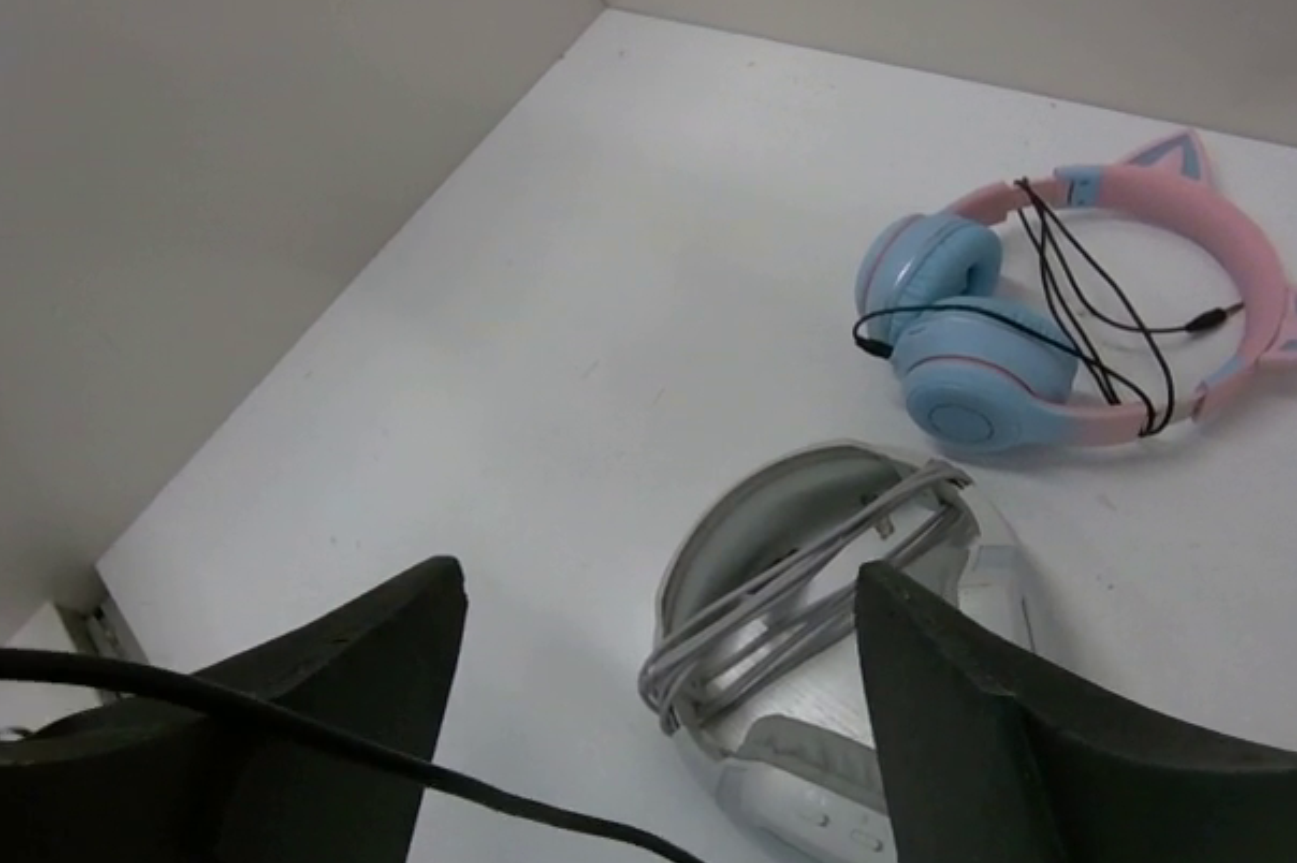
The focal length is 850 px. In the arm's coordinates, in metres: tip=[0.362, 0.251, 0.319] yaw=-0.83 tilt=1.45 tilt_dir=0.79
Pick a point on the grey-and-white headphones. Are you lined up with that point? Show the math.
Grey-and-white headphones: pixel (752, 604)
Spot straight below the gripper: (920, 839)
Gap right in the picture: about -0.058 m
Gap up in the picture: about 0.101 m
Picture right, in the arm's axes = (cos(yaw), sin(yaw)) = (cos(-0.83), sin(-0.83)) = (0.675, -0.738)
Picture up, in the arm's axes = (-sin(yaw), cos(yaw)) = (0.738, 0.675)
Move = gap right * picture right + gap up * picture up = -0.058 * (0.675, -0.738) + 0.101 * (0.738, 0.675) = (0.035, 0.111) m
New position = tip + move = (0.362, 0.251) + (0.035, 0.111) = (0.397, 0.362) m
Distance to move = sqrt(0.035^2 + 0.111^2) = 0.116 m
Lined up (within 0.02 m)? 0.116 >= 0.02, so no
